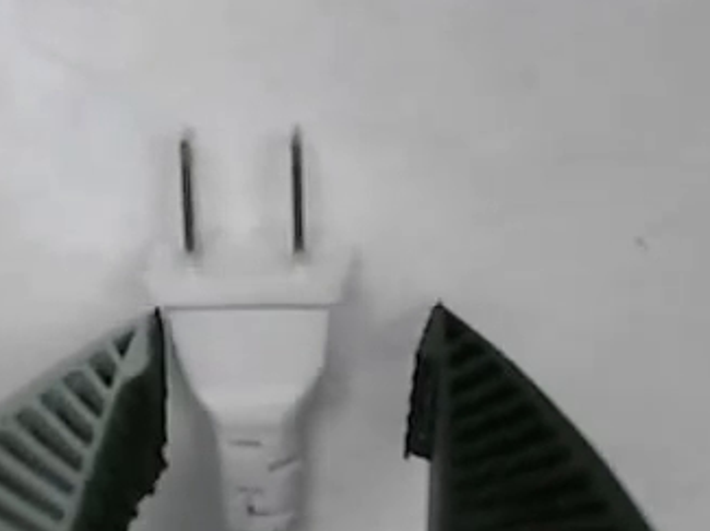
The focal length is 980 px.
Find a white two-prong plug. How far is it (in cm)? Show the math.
Position in the image: (247, 313)
Edges: (163, 311), (323, 344)
Size in pixels = sqrt((323 - 163)^2 + (344 - 311)^2) = 163 px
Physical size: about 2.1 cm
Distance = focal length * physical size / size in pixels = 980 * 2.1 / 163 = 12.6 cm
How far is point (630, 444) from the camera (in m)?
0.13
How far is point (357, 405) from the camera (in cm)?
13.3
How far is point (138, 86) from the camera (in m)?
0.12
